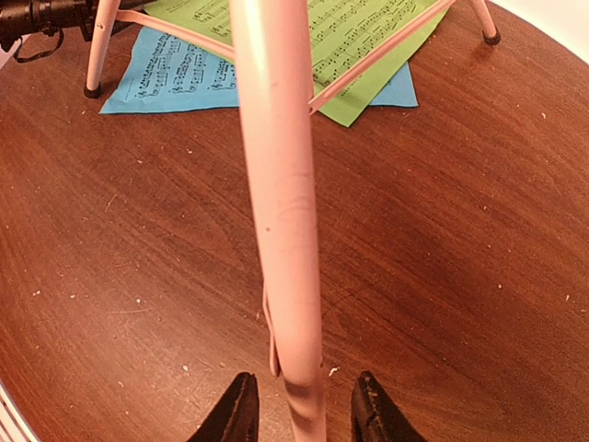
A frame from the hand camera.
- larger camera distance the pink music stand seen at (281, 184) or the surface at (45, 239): the surface at (45, 239)
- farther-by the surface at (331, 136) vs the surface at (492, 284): 4 centimetres
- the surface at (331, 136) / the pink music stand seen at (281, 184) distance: 19 centimetres
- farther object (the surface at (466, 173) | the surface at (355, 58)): the surface at (355, 58)
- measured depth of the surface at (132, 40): 30 centimetres
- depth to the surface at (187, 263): 21 centimetres
